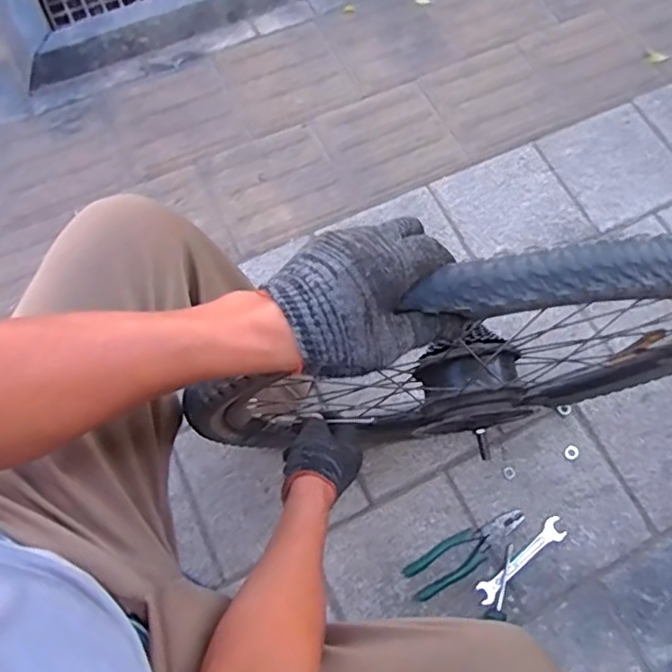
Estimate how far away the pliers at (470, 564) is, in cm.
94.3
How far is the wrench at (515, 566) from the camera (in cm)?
94.9
